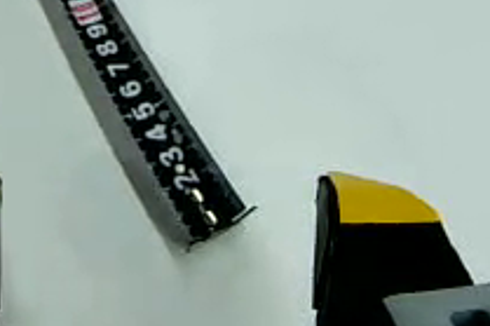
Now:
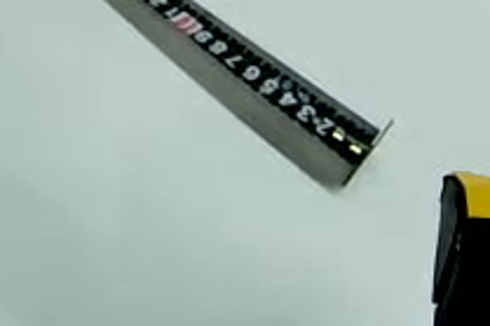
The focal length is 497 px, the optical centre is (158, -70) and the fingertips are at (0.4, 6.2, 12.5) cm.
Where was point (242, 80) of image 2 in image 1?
[114, 96]
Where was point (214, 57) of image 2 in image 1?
[96, 60]
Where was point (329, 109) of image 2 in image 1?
[199, 159]
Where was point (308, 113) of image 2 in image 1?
[173, 157]
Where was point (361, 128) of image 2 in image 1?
[226, 196]
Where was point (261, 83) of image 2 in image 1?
[136, 104]
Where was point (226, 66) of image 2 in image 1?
[103, 74]
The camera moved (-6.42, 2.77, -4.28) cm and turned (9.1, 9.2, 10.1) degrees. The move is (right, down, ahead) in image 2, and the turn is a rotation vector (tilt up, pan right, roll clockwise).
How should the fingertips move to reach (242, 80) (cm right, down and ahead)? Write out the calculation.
Match in image 1: (114, 96)
Lens distortion: small
Without the rotation = (114, 96) rotated by (-9.1, -9.2, -10.1) degrees = (66, 208)
Shift in x = 66 − 242 = -176 px
Pixels from centre = 66 − 158 = -92 px
Depth = (focal length × move right − pixels from centre × move ahead) ÷ shift = (497 × (-6.42) − (-92) × (-4.28)) ÷ (-176) = (-3190.74 − 393.76) ÷ (-176) = -3584.5 ÷ (-176) = 20.4 cm
Right of the camera ≈ 3.6 cm
Down from the camera ≈ 6.4 cm
Offset = (right, down, depth) − fingertips = (3.6, 6.4, 20.4) − (0.4, 6.2, 12.5) = (3.2, 0.2, 7.9) cm
Is that point where the fingertips would close? no
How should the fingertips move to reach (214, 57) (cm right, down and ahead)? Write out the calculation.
Match in image 1: (96, 60)
Lens distortion: small
Without the rotation = (96, 60) rotated by (-9.1, -9.2, -10.1) degrees = (40, 172)
Shift in x = 40 − 214 = -174 px
Pixels from centre = 40 − 158 = -118 px
Depth = (focal length × move right − pixels from centre × move ahead) ÷ shift = (497 × (-6.42) − (-118) × (-4.28)) ÷ (-174) = (-3190.74 − 505.04) ÷ (-174) = -3695.78 ÷ (-174) = 21.2 cm
Right of the camera ≈ 2.5 cm
Down from the camera ≈ 5.6 cm
Offset = (right, down, depth) − fingertips = (2.5, 5.6, 21.2) − (0.4, 6.2, 12.5) = (2.1, -0.6, 8.7) cm
Is that point where the fingertips would close? no
